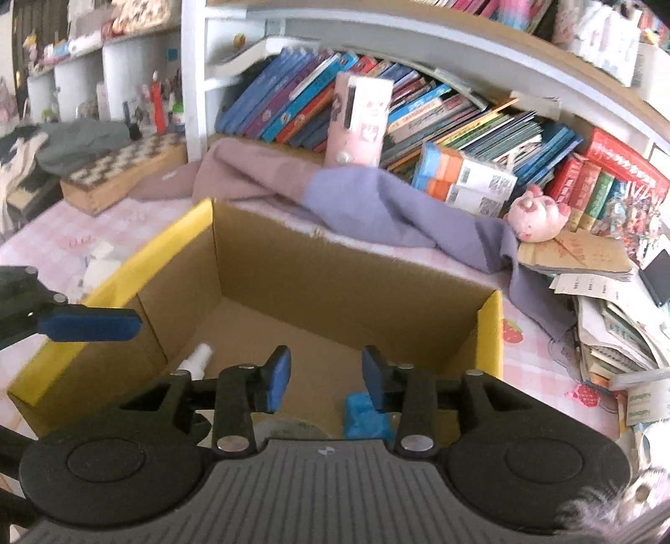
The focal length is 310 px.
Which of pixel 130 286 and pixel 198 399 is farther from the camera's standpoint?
pixel 130 286

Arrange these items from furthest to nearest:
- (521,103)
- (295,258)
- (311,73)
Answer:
(311,73) > (521,103) > (295,258)

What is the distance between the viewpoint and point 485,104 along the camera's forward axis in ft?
1.244

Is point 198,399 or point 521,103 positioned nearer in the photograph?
point 198,399

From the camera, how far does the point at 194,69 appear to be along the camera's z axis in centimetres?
42.2

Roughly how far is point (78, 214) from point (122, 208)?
0.317ft

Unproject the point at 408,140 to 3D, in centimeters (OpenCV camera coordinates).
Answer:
(13.4, -22.4, 45.8)

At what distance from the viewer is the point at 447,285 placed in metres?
0.207

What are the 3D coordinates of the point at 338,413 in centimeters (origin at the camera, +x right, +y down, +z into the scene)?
(1.2, 11.2, 24.5)

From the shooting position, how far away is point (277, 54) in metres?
0.447

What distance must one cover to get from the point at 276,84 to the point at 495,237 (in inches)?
17.87

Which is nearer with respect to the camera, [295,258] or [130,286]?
[130,286]

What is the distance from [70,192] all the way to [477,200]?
0.695 m

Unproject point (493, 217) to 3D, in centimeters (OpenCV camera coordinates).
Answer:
(25.0, -9.1, 41.0)

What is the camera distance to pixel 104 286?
0.535 ft

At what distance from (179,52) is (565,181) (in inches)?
40.94

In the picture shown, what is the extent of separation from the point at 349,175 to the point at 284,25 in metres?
0.506

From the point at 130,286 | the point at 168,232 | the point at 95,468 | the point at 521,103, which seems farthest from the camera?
the point at 521,103

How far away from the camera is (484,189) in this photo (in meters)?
0.408

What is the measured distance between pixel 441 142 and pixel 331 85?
0.670 feet

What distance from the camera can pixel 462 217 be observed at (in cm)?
42.0

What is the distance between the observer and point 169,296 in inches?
9.12

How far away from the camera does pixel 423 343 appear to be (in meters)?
0.249
